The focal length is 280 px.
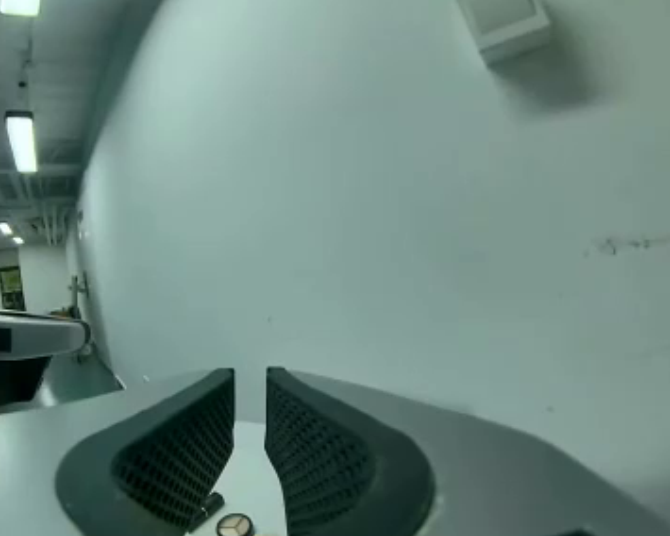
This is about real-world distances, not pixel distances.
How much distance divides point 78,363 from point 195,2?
12.439ft

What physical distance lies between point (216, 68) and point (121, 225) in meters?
1.14

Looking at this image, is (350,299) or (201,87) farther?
(201,87)

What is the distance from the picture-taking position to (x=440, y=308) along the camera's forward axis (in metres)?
0.40

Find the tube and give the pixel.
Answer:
(204, 512)

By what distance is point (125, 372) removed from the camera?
172.3cm

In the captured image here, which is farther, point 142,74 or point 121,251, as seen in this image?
point 121,251

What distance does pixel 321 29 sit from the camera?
403 mm

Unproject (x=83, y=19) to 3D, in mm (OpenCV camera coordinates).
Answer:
(-1294, -1399, 806)

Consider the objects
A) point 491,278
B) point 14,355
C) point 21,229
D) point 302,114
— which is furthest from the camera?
point 21,229

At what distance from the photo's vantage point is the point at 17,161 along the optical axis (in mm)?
1345

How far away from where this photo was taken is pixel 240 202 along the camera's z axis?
0.61 metres

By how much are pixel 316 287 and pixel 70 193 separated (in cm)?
402.0

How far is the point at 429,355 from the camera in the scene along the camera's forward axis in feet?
1.38

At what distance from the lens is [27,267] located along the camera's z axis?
102.18 inches

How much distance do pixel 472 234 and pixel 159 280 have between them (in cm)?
106.3

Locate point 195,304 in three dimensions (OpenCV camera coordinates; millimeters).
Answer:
(-428, 125, 818)

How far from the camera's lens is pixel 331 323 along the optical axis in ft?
1.69
